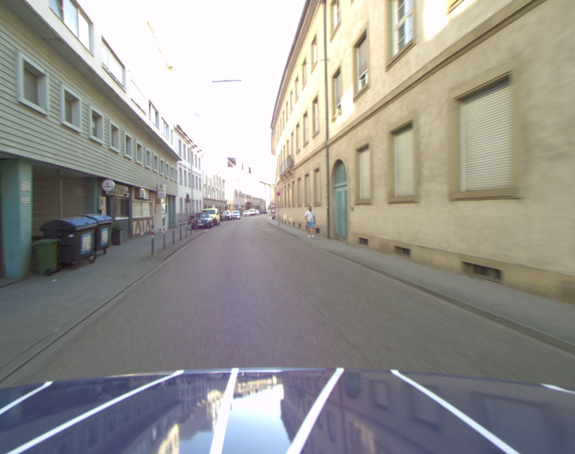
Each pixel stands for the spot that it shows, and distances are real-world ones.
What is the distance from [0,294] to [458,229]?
33.1ft

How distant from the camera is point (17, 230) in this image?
6.72 metres

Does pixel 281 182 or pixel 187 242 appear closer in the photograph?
pixel 187 242

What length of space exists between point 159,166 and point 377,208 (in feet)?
51.8

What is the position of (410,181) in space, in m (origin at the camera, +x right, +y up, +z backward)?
(3.37, 1.32, -9.50)

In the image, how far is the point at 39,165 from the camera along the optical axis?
7.10m

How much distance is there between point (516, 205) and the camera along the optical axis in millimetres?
6090

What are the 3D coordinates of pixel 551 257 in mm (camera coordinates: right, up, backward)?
(3962, -443, -5583)

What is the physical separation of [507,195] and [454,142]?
1661mm

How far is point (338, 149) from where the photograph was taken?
1524cm

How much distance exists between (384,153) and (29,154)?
1024 centimetres

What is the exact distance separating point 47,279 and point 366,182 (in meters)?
11.0

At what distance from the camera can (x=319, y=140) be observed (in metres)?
18.1

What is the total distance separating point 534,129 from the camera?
5699mm

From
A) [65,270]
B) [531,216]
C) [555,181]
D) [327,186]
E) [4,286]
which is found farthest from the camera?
[327,186]

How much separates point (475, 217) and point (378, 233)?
14.3ft

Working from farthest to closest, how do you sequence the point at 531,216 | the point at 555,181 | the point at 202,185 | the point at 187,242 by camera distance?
the point at 202,185, the point at 187,242, the point at 531,216, the point at 555,181

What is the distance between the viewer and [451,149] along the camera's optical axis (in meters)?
7.48

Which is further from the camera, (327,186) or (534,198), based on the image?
(327,186)

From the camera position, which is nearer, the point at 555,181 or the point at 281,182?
the point at 555,181

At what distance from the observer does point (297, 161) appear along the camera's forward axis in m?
24.9

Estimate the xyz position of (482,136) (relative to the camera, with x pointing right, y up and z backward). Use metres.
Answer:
(3.78, 1.82, -6.89)

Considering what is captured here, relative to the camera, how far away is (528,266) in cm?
594
